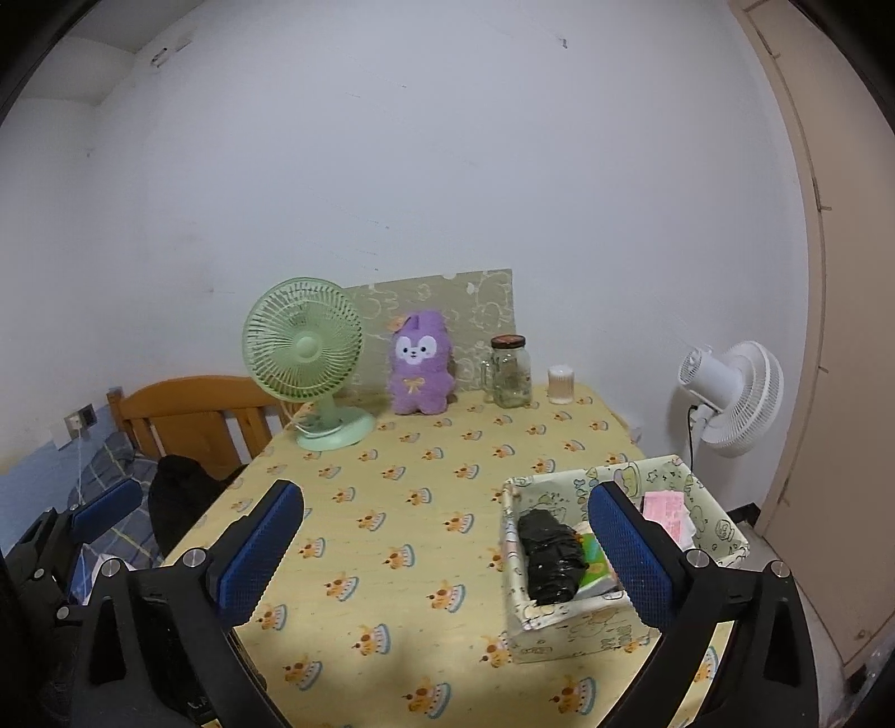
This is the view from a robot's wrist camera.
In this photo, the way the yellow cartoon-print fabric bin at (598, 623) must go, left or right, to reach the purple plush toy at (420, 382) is left.
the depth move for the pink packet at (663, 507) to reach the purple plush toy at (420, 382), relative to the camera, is farther
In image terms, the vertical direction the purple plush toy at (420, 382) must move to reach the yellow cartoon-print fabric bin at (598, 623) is down.
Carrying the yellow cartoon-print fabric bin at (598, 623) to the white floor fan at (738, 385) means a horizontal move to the right in the frame.
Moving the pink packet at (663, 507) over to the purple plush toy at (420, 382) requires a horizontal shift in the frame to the left.
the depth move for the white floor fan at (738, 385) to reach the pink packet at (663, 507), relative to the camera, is closer
